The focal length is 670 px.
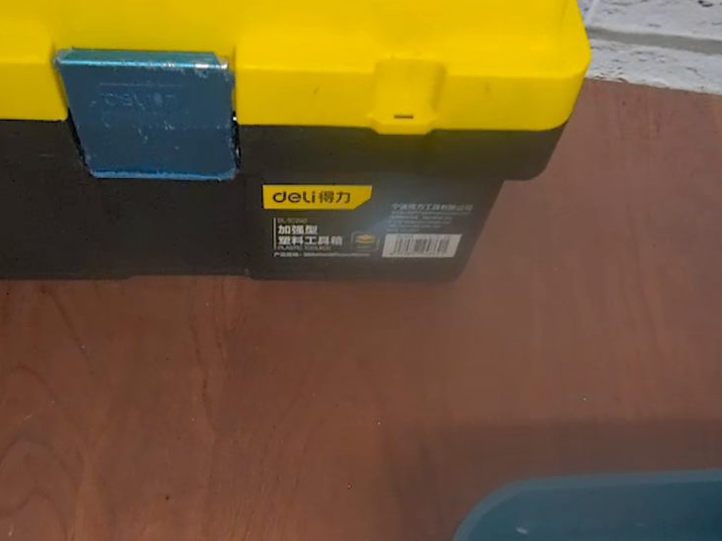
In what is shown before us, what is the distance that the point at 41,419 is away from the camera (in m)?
0.348

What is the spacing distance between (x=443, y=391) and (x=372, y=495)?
0.073 meters

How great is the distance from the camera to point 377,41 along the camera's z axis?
0.926 ft

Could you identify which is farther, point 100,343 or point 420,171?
point 100,343

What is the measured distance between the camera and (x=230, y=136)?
29.7 centimetres

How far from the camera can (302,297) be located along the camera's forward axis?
0.408 m

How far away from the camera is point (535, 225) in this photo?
45.9 cm

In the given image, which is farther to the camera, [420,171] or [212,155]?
[420,171]

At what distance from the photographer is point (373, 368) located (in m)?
0.386

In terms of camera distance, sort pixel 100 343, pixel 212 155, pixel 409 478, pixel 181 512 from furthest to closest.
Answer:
pixel 100 343 → pixel 409 478 → pixel 181 512 → pixel 212 155

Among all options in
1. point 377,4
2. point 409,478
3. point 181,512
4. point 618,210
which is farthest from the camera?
point 618,210

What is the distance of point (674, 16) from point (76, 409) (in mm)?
480

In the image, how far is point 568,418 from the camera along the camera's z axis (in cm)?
38.0

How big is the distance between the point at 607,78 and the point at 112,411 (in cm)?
44.6

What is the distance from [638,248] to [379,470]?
23.1 centimetres

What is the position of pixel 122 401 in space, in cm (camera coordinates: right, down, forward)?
(-13.4, 7.0, 35.9)

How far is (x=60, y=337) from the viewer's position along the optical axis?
376 mm

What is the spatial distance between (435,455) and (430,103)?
0.565 ft

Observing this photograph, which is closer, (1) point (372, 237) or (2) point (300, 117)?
(2) point (300, 117)

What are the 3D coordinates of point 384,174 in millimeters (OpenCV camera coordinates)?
(10, -40, 337)

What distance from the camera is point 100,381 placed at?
364 mm

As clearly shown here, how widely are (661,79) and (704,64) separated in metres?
0.030

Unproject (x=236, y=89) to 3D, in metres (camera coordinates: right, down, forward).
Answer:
(-0.051, -0.065, 0.282)
